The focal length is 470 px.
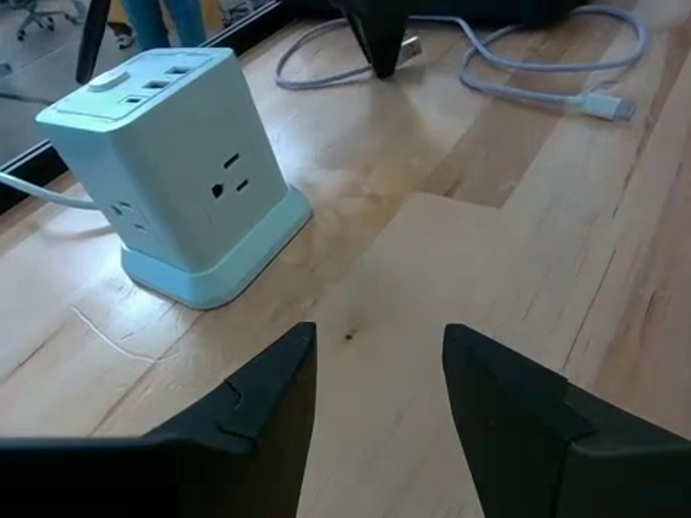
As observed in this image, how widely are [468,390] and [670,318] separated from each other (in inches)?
4.14

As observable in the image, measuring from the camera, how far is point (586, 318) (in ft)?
0.529

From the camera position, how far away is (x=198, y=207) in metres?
0.190

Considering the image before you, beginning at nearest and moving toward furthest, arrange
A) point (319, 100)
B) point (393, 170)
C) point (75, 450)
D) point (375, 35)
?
1. point (75, 450)
2. point (393, 170)
3. point (375, 35)
4. point (319, 100)

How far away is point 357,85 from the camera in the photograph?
341 millimetres

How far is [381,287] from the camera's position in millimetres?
194

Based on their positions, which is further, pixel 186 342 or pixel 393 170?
pixel 393 170

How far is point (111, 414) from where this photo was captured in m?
0.178

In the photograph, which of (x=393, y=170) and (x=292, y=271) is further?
(x=393, y=170)

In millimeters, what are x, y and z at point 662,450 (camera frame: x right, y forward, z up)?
(31, 46, -19)

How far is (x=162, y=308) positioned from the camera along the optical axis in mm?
216

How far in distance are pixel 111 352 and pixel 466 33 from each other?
323 millimetres

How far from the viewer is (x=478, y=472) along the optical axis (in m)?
0.086

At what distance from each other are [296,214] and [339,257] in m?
0.036

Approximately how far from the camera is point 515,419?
7.2 centimetres

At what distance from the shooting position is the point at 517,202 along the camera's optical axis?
0.695 ft

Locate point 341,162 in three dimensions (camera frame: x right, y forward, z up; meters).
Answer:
(-0.003, 0.272, 0.056)

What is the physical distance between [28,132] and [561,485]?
344.7 cm

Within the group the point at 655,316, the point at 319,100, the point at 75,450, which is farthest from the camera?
the point at 319,100

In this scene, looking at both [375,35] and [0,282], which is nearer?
[0,282]

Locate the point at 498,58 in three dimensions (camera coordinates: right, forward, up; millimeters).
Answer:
(103, 315, 135)

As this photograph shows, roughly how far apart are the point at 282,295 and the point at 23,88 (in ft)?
14.110

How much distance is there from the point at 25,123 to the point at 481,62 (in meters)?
3.448
